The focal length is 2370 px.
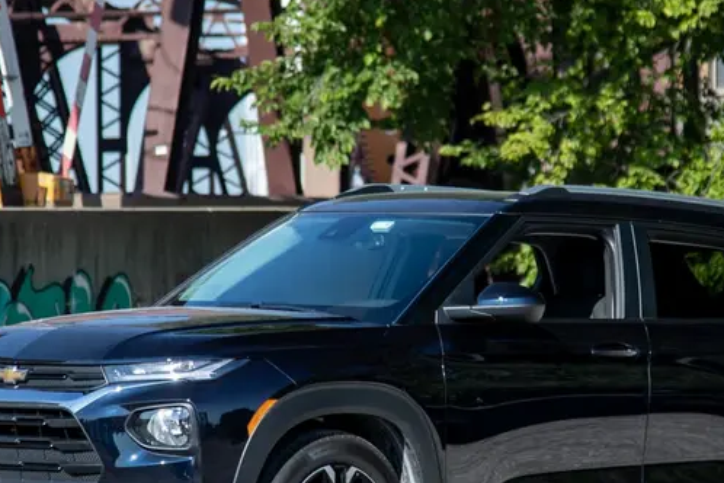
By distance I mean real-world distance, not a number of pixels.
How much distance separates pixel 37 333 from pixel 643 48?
34.2ft

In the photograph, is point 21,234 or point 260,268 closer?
point 260,268

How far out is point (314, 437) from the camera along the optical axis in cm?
925

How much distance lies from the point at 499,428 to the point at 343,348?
79 centimetres

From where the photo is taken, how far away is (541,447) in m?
9.75

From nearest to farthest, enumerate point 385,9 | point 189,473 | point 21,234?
1. point 189,473
2. point 21,234
3. point 385,9

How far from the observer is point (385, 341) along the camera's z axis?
9.44m

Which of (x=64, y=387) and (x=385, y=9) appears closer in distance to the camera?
(x=64, y=387)

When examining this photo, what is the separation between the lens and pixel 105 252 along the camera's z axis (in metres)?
17.4

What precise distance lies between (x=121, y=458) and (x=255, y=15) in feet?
70.3

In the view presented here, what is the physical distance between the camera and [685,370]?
33.4 ft

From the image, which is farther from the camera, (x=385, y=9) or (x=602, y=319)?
(x=385, y=9)

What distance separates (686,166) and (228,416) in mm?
10776

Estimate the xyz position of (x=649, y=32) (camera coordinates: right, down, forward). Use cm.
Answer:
(231, -168, 1898)

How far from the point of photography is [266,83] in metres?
22.7

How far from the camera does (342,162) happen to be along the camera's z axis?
2138cm

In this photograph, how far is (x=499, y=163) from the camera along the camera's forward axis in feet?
69.9

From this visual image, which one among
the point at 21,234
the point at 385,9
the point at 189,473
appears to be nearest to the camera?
the point at 189,473

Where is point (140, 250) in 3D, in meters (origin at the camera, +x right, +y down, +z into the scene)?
(-1.63, 0.07, 17.47)

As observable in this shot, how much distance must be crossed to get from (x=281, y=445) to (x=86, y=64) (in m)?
22.4

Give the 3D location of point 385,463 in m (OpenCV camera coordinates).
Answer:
(0.09, 0.88, 9.34)

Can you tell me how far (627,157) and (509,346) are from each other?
33.8 feet

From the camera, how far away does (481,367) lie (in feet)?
31.6
